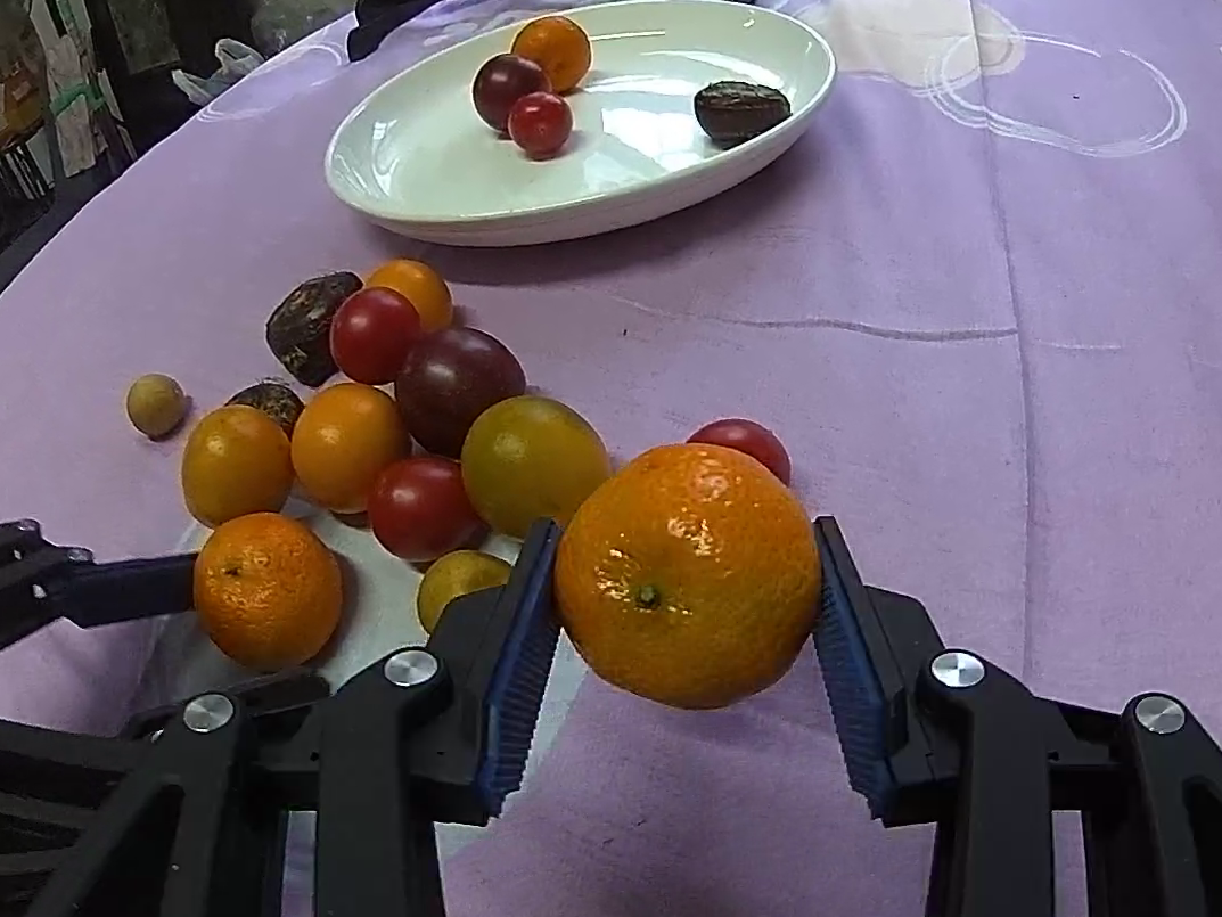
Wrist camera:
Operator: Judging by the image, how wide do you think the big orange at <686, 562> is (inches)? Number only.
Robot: 1.6
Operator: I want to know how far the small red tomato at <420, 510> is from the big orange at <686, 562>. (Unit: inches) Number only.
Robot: 4.0
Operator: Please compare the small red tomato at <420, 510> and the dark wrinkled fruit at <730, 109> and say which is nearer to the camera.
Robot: small red tomato
